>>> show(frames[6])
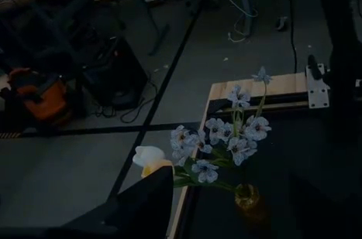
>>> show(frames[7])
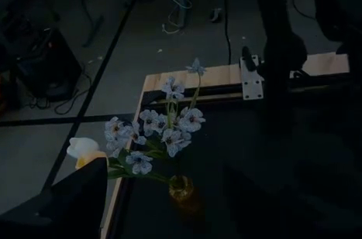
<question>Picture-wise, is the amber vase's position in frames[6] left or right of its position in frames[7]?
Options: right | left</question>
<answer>right</answer>
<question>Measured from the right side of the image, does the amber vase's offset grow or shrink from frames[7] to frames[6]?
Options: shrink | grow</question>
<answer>shrink</answer>
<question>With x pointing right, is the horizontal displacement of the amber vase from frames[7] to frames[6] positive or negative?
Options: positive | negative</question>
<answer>positive</answer>
